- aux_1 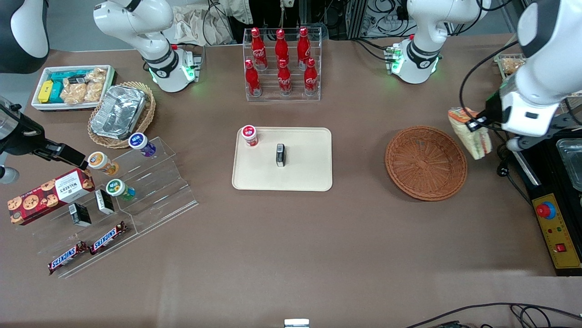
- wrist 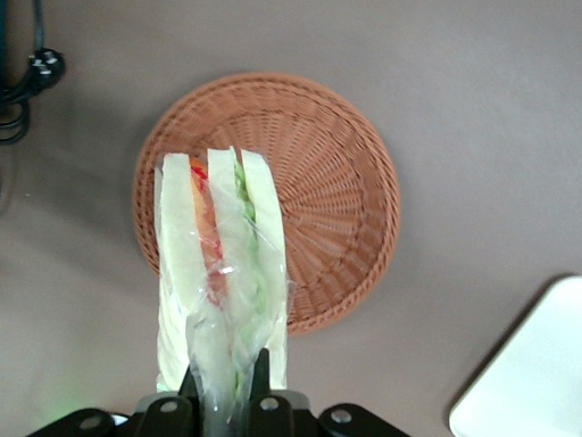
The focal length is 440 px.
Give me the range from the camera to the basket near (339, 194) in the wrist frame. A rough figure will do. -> Estimated at 20 in.
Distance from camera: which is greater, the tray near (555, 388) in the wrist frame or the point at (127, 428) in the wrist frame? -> It would be the tray near (555, 388) in the wrist frame.
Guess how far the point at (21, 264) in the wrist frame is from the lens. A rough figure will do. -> It's about 23 in away.
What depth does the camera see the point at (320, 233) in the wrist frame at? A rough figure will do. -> Close to 21 in.
